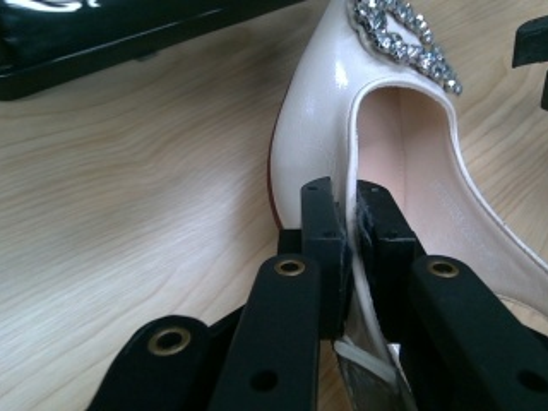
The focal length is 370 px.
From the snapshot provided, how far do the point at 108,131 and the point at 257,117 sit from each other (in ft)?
0.23

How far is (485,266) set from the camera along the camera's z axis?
12.7cm

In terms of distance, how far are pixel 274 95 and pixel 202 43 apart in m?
0.05

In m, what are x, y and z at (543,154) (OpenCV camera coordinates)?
(0.192, -0.036, 0.247)

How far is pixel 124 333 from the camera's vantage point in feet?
0.46

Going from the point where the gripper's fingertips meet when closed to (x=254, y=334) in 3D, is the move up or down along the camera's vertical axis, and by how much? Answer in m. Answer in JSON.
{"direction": "down", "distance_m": 0.018}

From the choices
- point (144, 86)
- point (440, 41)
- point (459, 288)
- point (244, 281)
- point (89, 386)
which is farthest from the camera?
point (440, 41)

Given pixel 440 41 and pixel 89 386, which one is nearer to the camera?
pixel 89 386

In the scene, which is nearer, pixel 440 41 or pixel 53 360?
pixel 53 360

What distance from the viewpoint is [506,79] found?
0.27m

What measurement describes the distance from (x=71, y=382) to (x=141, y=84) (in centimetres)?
12.7

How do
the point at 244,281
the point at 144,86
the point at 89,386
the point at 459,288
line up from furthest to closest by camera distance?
the point at 144,86 > the point at 244,281 > the point at 89,386 > the point at 459,288

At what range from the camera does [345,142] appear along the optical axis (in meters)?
0.10

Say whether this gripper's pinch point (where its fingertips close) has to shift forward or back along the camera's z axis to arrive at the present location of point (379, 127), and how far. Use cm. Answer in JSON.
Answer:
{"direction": "forward", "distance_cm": 3.8}

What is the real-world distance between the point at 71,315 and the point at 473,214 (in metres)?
0.15

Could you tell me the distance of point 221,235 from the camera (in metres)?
0.16

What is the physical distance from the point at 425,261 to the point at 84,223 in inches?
5.12

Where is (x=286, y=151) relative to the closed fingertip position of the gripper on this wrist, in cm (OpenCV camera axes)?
(-1.5, -1.8, 0.1)

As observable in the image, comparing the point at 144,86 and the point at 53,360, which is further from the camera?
the point at 144,86

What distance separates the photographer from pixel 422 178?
0.509 feet

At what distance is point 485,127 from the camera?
0.24 metres

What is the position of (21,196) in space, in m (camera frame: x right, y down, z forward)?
(-0.095, -0.004, 0.148)

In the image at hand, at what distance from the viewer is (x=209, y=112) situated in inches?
7.29

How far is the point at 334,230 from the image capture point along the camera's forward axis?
0.259 feet

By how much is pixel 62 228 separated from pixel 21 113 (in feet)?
0.17

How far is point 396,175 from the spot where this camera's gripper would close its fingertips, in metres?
0.06

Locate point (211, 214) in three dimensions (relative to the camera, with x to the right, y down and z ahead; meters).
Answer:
(-0.027, 0.004, 0.165)
